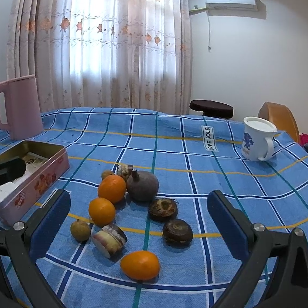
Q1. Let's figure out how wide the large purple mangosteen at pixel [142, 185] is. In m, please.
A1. 0.050 m

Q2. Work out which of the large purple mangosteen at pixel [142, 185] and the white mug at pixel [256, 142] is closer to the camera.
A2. the large purple mangosteen

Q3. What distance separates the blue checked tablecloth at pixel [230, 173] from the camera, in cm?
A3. 31.2 cm

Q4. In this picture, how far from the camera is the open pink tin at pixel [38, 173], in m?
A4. 0.242 m

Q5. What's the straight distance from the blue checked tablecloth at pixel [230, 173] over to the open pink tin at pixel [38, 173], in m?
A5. 0.373 m

